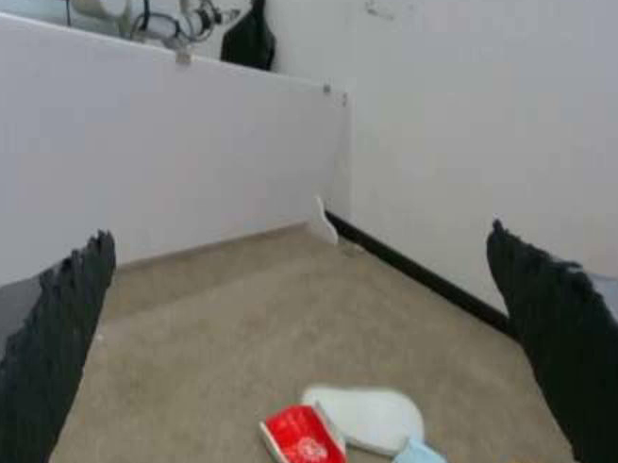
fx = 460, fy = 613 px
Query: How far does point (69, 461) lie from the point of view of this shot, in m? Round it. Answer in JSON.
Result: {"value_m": 0.6}
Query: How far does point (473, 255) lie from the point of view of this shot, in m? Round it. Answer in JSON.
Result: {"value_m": 1.6}
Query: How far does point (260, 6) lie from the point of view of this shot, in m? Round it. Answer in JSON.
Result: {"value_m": 2.0}
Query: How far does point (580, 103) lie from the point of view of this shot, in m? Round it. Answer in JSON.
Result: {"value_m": 1.4}
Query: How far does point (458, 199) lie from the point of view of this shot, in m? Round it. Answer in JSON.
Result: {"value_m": 1.6}
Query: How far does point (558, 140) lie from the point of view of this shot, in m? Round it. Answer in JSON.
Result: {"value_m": 1.5}
